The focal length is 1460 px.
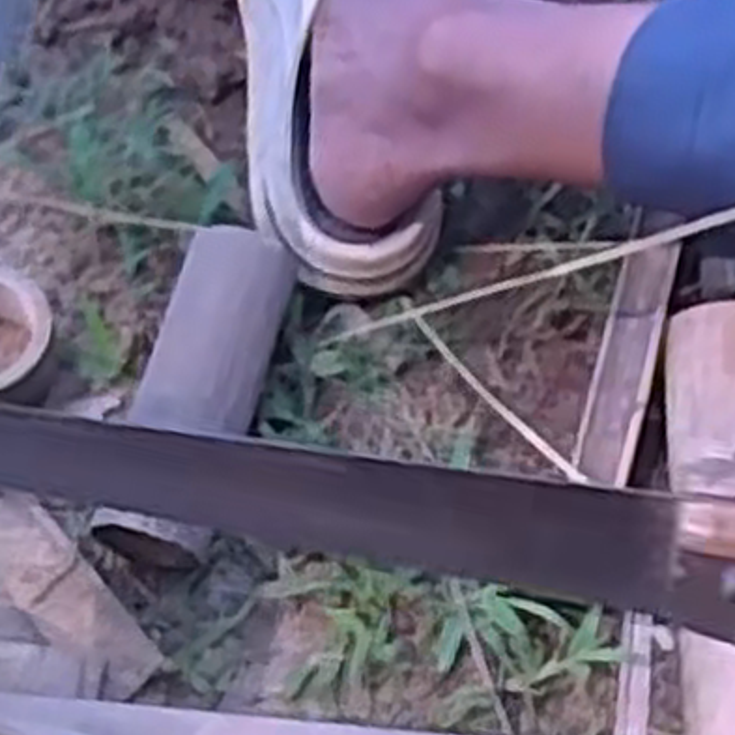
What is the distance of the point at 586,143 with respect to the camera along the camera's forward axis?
611mm

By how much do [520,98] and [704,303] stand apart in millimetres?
131

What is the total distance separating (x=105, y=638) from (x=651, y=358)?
0.275 meters

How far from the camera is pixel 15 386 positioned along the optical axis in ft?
2.081

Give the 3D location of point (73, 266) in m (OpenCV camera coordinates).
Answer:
(-0.141, -0.048, 0.695)

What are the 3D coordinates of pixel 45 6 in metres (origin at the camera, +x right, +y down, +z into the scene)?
(-0.168, -0.189, 0.759)

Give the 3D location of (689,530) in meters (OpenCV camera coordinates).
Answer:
(0.065, 0.033, 0.298)

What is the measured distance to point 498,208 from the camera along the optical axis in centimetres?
71.9

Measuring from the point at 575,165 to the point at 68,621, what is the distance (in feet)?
0.949

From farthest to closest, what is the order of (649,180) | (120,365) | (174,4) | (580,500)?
(174,4)
(120,365)
(649,180)
(580,500)

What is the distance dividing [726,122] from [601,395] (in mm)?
158

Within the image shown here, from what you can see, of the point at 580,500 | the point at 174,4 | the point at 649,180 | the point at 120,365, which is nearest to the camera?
the point at 580,500

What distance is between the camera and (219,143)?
0.742m

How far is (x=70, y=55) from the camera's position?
743 mm

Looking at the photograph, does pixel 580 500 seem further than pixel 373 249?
No

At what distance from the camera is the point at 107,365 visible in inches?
26.23

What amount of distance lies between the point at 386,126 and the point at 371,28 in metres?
0.043

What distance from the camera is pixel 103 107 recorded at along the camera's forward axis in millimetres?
712

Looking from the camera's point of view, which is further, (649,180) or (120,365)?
(120,365)

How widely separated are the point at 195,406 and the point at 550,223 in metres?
0.213

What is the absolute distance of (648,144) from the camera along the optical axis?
0.590 m

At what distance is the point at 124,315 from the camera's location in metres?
0.681
